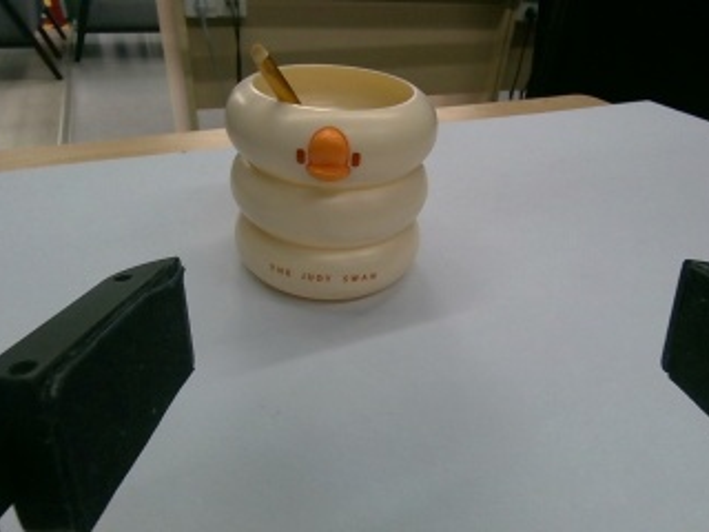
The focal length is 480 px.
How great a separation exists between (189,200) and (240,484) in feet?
0.712

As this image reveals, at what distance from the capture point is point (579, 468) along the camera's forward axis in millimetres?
181

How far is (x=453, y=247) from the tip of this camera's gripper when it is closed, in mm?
201

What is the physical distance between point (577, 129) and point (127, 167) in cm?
44.0

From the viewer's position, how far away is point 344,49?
5.211 ft

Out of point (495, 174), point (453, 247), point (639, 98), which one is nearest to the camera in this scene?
point (453, 247)

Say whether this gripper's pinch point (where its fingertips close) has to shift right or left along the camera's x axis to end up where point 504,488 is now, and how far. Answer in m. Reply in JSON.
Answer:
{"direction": "right", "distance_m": 0.040}

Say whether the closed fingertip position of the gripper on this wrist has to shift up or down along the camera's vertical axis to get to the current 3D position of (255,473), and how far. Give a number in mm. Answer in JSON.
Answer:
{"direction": "down", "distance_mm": 73}

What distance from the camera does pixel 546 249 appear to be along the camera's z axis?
30.9 centimetres

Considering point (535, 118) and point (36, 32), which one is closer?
point (535, 118)

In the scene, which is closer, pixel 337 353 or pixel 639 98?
pixel 337 353

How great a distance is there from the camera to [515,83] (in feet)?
6.103

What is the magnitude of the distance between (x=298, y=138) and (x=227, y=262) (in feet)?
0.350

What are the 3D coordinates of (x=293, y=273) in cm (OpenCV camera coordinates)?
(-3.0, 0.4, 23.8)

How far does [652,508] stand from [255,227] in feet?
0.675

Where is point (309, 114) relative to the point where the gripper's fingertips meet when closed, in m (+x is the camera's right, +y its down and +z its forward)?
(-0.034, -0.065, 0.090)

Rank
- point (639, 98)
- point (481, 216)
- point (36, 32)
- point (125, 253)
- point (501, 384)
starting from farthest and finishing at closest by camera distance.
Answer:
point (36, 32) > point (639, 98) > point (481, 216) > point (125, 253) > point (501, 384)

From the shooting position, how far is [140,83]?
2.839m

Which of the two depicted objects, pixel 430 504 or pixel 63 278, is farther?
pixel 63 278

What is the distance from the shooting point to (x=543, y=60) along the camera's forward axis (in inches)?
56.74

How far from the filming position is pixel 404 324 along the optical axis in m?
0.244

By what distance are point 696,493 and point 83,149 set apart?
0.504m

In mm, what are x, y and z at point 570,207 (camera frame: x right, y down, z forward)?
(166, -45, 361)

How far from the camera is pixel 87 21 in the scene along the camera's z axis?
3.174 m

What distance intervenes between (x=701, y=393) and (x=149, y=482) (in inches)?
6.61

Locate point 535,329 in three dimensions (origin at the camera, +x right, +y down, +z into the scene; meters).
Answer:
(0.094, 0.033, 0.245)

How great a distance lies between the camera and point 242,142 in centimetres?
21.6
